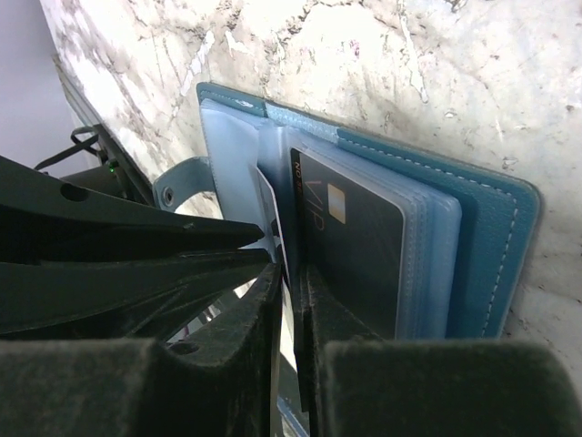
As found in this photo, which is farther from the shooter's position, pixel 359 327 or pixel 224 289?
pixel 224 289

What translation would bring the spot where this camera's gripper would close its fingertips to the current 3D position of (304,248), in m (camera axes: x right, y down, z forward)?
(0.005, -0.008, -0.002)

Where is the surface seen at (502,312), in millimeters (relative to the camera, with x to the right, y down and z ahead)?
(51, 23, 91)

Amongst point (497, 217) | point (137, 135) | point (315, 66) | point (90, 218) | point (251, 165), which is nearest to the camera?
point (497, 217)

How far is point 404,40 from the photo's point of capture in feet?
0.302

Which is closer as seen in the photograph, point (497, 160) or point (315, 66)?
point (497, 160)

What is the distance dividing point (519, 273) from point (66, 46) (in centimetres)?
54.7

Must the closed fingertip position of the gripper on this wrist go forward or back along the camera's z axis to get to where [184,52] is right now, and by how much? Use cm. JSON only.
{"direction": "forward", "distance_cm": 5.0}

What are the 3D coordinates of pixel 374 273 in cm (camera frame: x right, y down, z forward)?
(2.4, 1.6, 11.3)

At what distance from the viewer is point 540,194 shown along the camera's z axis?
78 millimetres

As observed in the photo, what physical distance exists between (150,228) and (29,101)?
1.917ft

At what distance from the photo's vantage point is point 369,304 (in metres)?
0.121

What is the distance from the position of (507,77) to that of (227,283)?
13.4cm

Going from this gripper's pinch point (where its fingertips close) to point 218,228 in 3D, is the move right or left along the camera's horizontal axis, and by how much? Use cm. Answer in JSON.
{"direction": "left", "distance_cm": 3.1}

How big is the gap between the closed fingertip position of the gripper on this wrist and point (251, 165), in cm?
4.7

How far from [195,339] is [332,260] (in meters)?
0.063

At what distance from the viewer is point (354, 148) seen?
11.5 cm

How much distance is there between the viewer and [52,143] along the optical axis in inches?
25.71

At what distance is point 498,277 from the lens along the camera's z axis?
0.293 ft

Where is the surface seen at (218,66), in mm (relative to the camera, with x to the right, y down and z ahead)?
(-31, -66, 174)

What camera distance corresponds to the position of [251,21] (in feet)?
0.463

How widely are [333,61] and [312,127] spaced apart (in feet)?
0.073

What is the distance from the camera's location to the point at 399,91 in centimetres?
9.9

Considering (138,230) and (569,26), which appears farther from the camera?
(138,230)

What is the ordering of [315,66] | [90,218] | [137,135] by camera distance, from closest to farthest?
[315,66], [90,218], [137,135]

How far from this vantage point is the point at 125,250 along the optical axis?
0.521 ft

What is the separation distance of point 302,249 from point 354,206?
0.043 metres
